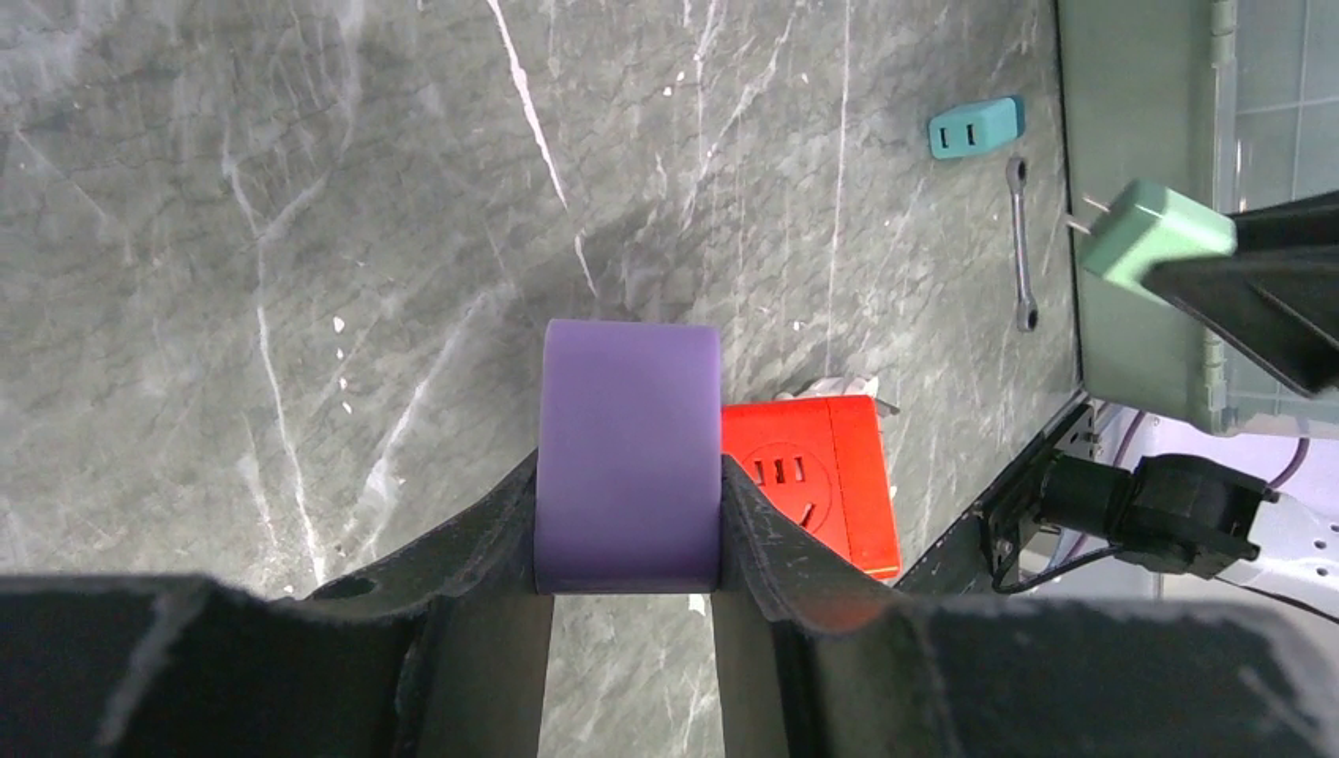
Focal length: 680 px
In this picture, how far from the camera is the teal plug at pixel (978, 127), in mm?

406 mm.

I need the width of the purple socket block. Report lengths in mm.

32 mm.

Looking at the teal plug at pixel (978, 127), how wide is it, in mm?

31 mm.

Sanity check: how long is the purple socket block really, in mm?

48 mm.

Give the depth of the purple socket block relative to the camera. Report lengths in mm.

122 mm.

